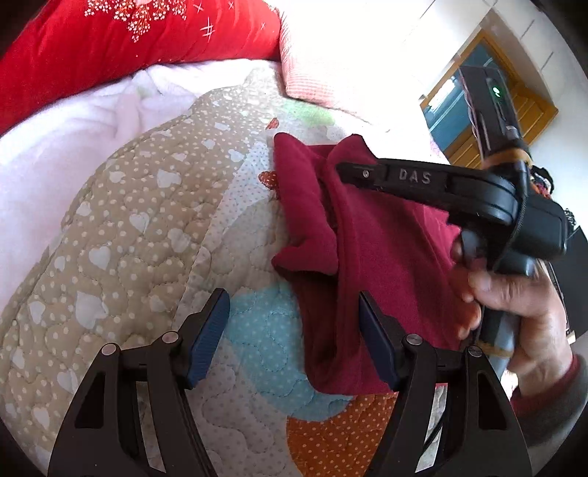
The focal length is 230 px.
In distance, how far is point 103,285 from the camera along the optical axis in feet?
0.27

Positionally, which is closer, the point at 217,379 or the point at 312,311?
the point at 217,379

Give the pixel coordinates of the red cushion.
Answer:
[128, 48]

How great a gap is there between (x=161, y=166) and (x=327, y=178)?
0.410ft

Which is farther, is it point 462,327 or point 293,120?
point 293,120

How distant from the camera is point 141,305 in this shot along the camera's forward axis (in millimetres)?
88

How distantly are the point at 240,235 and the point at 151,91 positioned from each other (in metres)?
0.23

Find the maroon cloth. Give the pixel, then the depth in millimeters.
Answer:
(371,257), 144 millimeters

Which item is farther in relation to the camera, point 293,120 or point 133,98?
point 293,120

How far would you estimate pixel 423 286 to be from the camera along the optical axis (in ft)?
0.50

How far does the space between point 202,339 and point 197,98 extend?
25.1cm

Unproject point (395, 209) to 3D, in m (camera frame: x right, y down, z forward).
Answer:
(0.091, -0.027, 0.180)

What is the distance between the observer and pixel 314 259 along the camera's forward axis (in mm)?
123

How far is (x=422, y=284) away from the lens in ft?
0.50

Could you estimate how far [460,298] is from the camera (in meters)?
0.12

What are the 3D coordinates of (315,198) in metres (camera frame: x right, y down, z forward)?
(0.016, -0.028, 0.151)

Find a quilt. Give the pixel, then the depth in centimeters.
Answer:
(146, 228), 10.9 centimeters

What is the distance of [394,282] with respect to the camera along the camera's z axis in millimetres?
144

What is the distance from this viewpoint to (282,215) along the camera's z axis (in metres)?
0.17

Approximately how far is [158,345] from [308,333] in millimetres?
81
